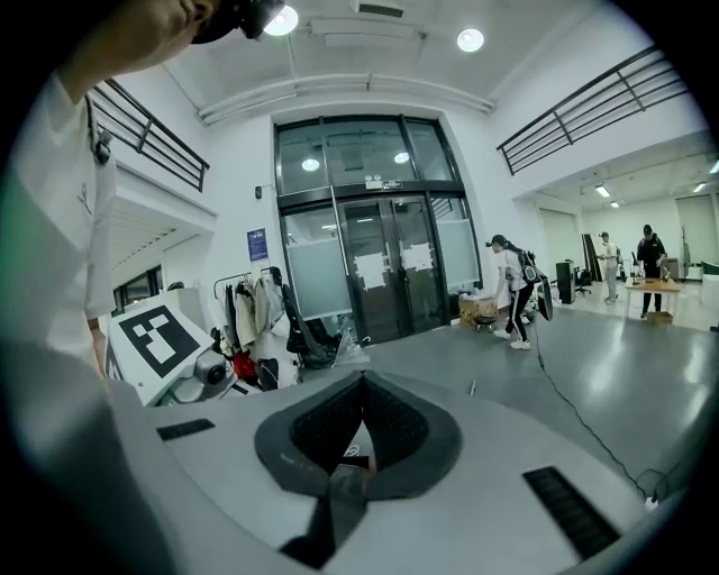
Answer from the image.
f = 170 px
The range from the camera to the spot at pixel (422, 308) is 294.8cm.
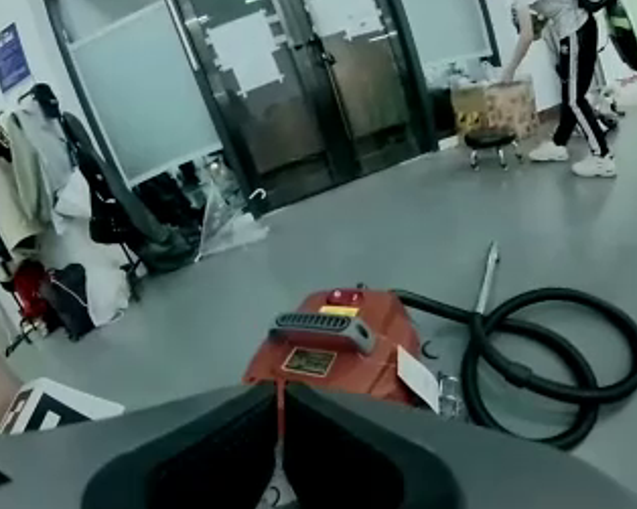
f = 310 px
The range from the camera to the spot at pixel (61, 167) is 148.0cm.
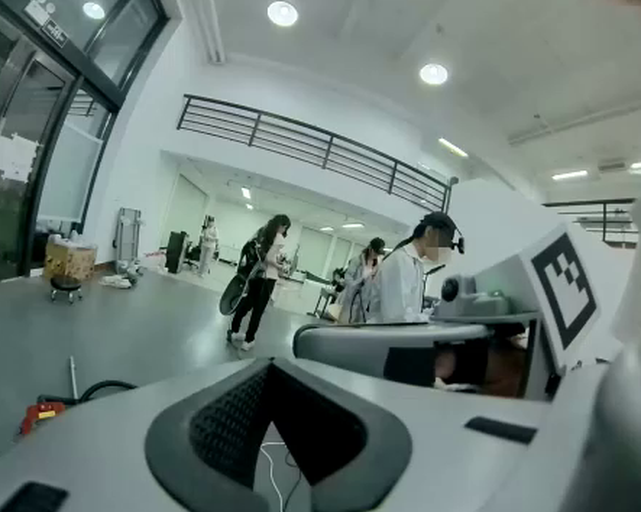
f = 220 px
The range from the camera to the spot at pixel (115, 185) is 226.9cm.
